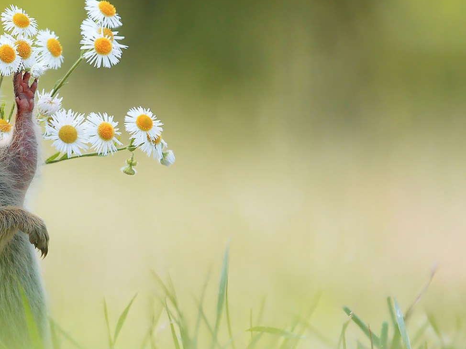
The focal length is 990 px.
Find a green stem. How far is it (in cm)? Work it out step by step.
Pixel: (84, 155)
Edge pixels: (44, 162), (136, 147)
Size in pixels = √((136 - 44)² + (162 - 147)²) = 93 px
Real size ≈ 4.4 cm
Depth = focal length · real size / size in pixels = 990 · 4.4 / 93 = 46.8 cm
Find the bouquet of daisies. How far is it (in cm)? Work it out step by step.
Pixel: (50, 104)
Edge pixels: (2, 14), (165, 165)
Size in pixels = √((165 - 2)² + (165 - 14)²) = 222 px
Real size ≈ 10.5 cm
Depth = focal length · real size / size in pixels = 990 · 10.5 / 222 = 46.8 cm
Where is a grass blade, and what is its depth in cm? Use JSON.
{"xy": [405, 337], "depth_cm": 42.9}
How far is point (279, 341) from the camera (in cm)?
43.3
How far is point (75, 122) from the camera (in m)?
0.464
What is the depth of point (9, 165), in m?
0.489
